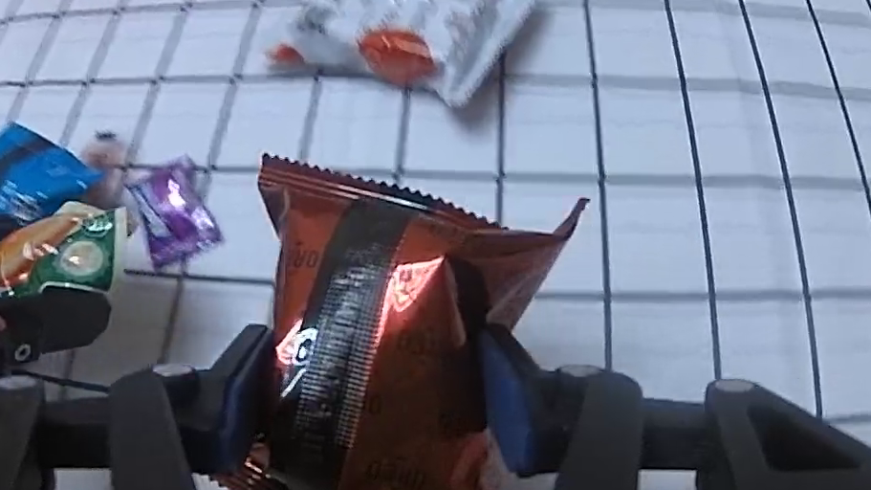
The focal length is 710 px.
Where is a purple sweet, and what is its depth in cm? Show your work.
Pixel: (179, 223)
Opposite edges: (142, 224), (202, 200)
Apparent size = √((202 - 142)² + (224 - 200)²) = 65 px
Physical size ≈ 2.6 cm
Distance from the camera = focal length · physical size / apparent size = 710 · 2.6 / 65 = 28.4 cm
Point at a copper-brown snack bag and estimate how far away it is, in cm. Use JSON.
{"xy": [375, 439], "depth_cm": 11.8}
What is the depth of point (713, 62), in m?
0.281
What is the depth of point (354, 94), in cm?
29.4
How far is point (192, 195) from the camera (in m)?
0.275
